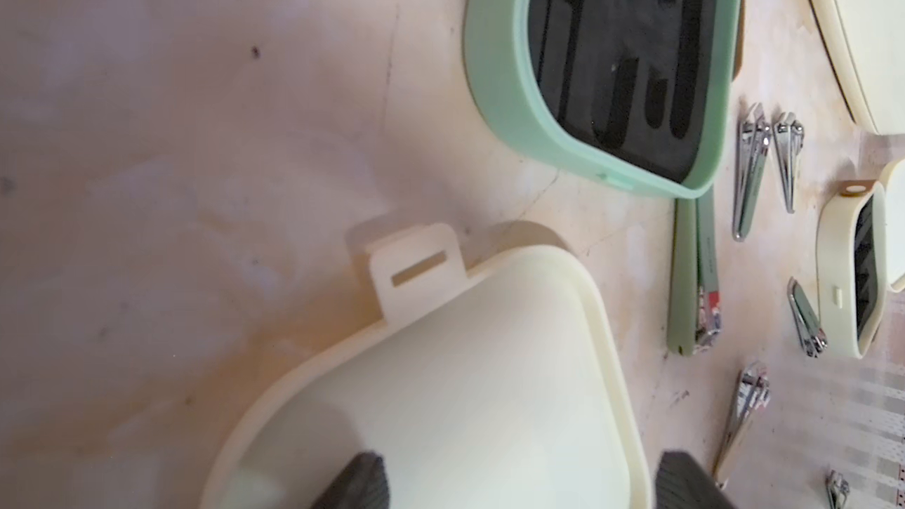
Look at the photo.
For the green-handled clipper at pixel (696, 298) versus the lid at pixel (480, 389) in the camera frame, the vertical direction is up.
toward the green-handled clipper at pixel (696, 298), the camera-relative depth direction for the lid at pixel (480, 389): farther
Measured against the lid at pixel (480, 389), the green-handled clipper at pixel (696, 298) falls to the right in the image.
